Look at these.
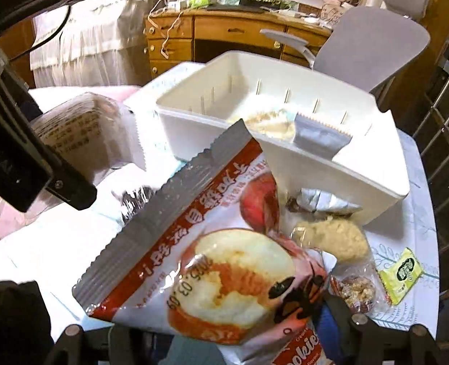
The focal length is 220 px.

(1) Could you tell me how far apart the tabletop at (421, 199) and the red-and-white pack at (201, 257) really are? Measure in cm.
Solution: around 43.2cm
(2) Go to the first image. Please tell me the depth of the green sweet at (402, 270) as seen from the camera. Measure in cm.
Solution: around 19.2cm
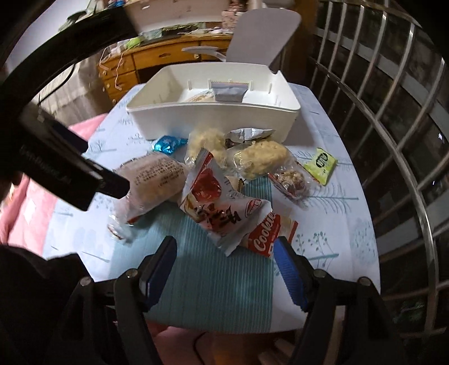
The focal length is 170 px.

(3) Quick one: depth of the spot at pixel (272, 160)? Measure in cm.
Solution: around 25.8cm
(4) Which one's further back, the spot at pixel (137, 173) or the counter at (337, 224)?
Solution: the counter at (337, 224)
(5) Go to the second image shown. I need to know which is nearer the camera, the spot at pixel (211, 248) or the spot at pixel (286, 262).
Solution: the spot at pixel (286, 262)
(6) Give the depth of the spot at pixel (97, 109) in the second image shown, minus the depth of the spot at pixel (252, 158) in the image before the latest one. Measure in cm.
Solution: 97.5cm
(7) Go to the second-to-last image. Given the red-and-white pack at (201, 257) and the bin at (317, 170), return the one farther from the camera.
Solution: the bin
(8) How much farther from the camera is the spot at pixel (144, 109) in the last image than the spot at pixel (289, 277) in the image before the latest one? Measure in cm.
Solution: 18.0cm
